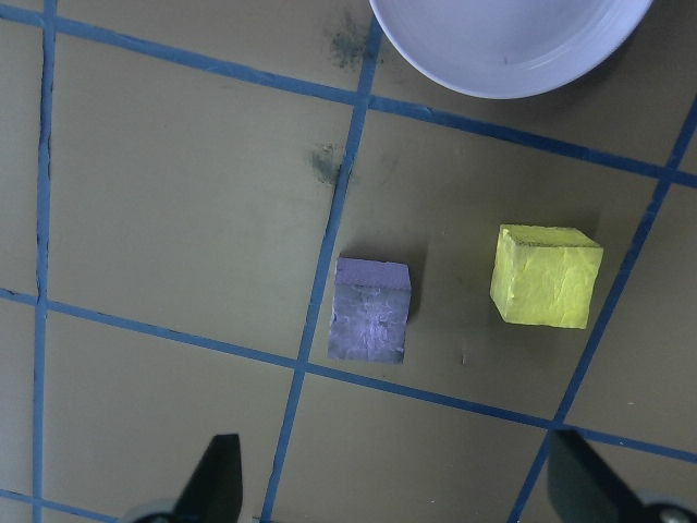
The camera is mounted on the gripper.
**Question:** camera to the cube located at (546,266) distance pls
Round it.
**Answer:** 14 inches

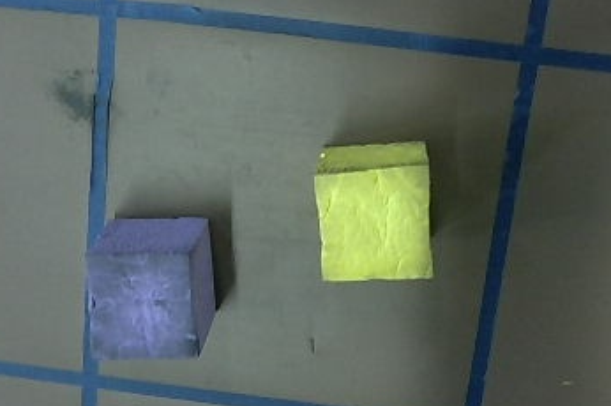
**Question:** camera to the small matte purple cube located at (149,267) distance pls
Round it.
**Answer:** 16 inches

